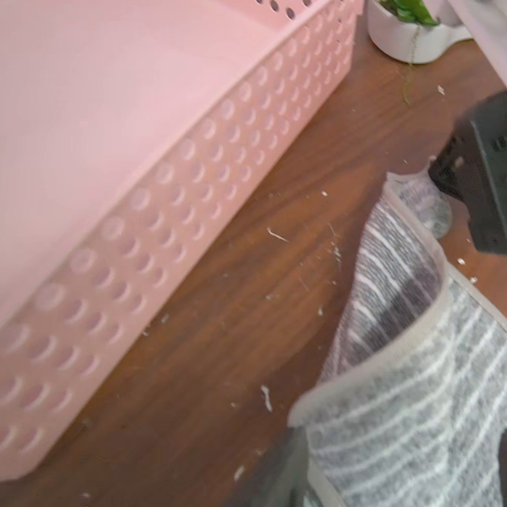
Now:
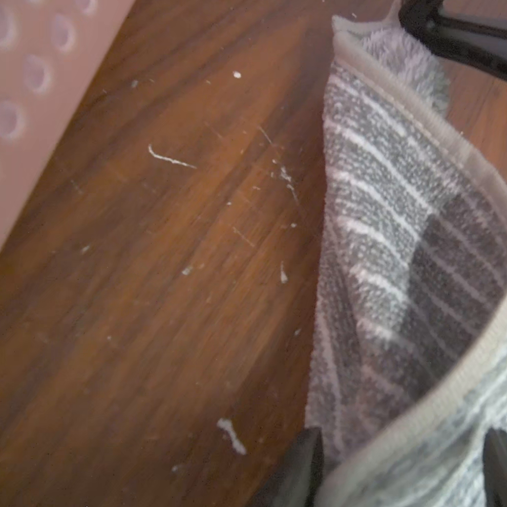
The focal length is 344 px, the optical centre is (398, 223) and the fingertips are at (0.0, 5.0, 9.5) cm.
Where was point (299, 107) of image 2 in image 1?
[355, 215]
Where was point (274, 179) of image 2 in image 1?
[330, 254]
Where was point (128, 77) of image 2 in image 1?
[268, 191]
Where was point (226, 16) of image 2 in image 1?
[327, 161]
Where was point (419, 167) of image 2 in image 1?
[412, 255]
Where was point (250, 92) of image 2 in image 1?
[329, 204]
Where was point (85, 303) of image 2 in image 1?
[217, 303]
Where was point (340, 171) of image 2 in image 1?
[362, 249]
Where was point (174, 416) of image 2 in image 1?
[241, 375]
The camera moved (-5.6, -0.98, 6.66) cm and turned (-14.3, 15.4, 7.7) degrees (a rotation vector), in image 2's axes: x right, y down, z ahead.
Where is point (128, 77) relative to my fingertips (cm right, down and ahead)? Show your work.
In image 1: (268, 191)
Lens distortion: small, but non-square pixels can throw off triangulation
Depth ≈ 12.3 cm
Right of the camera ≈ -9.7 cm
Down from the camera ≈ -4.9 cm
Offset = (right, down, depth) - fingertips = (-9.7, -4.9, 12.3) - (0.0, 5.0, 9.5) = (-9.7, -9.9, 2.8) cm
Between the fingers? no
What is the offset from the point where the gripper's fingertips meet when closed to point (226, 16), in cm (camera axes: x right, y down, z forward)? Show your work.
In image 1: (327, 161)
Lens distortion: small, but non-square pixels can throw off triangulation
Depth ≈ 14.4 cm
Right of the camera ≈ -7.2 cm
Down from the camera ≈ -8.2 cm
Offset = (right, down, depth) - fingertips = (-7.2, -8.2, 14.4) - (0.0, 5.0, 9.5) = (-7.2, -13.2, 4.9) cm
Between the fingers? no
